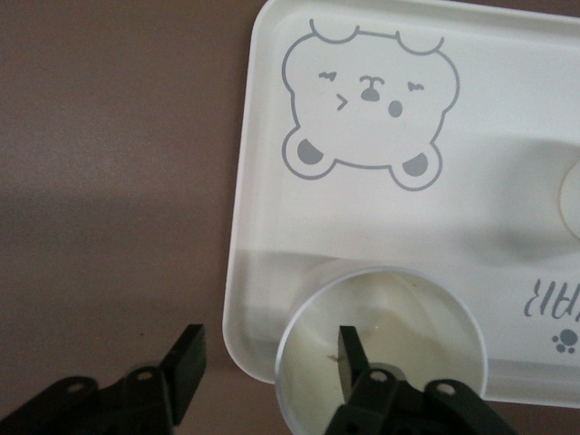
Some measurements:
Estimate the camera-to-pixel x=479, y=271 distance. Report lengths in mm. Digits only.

210

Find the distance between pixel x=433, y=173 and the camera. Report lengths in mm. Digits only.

206

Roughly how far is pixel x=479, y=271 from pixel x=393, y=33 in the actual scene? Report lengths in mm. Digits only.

149

